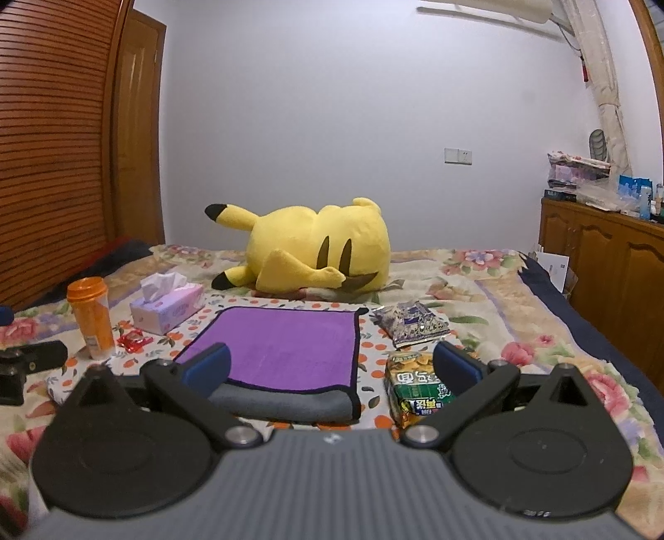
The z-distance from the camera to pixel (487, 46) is 4.4 ft.
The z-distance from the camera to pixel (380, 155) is 5.5 ft.
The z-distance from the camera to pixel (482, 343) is 1.7 ft.
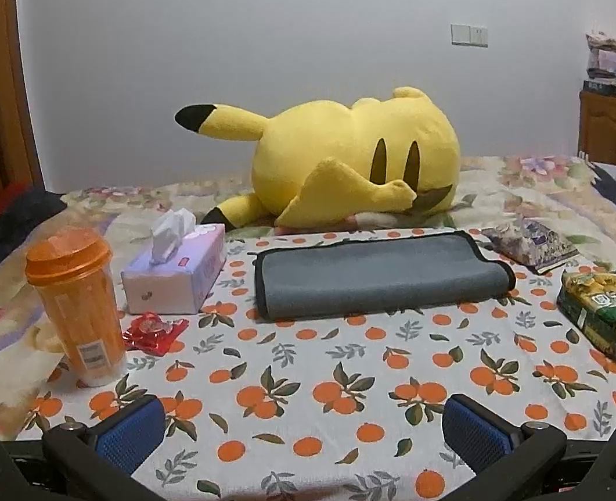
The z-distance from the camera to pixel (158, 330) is 1.4 ft.
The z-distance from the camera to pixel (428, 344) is 1.3 ft.
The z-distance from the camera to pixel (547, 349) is 1.2 ft.
